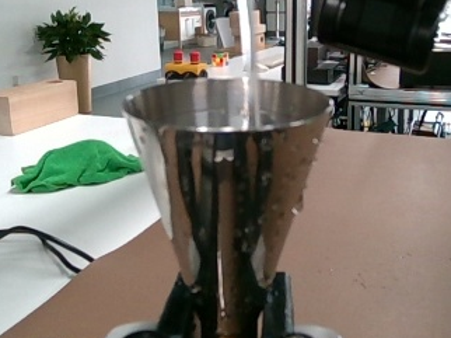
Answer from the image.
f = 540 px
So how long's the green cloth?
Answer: I'd guess 0.178 meters.
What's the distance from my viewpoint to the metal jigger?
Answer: 0.106 meters.
